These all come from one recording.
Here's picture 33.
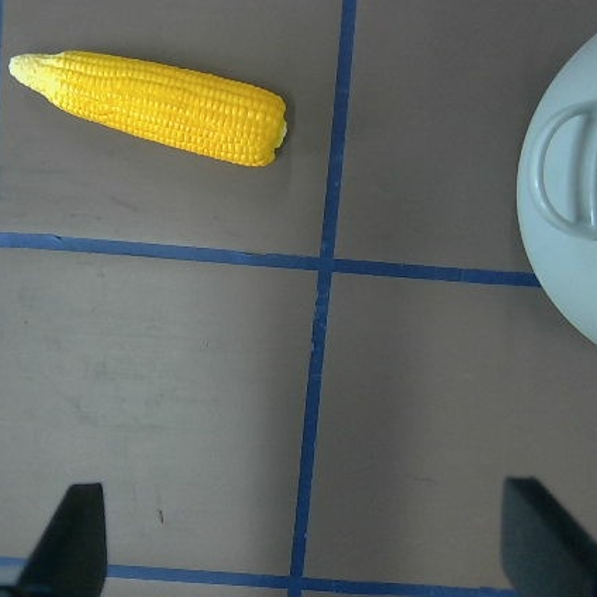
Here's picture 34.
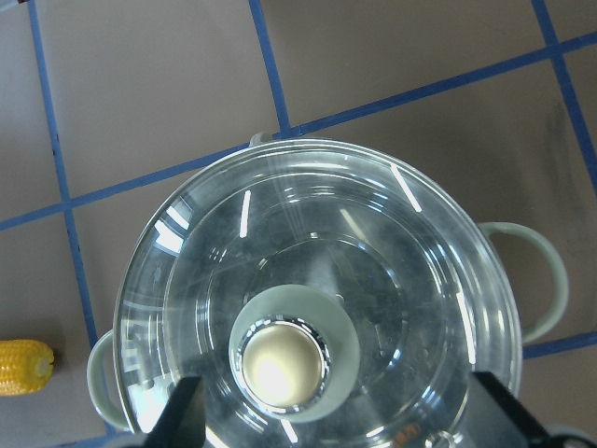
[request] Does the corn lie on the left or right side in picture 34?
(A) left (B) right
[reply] (A)
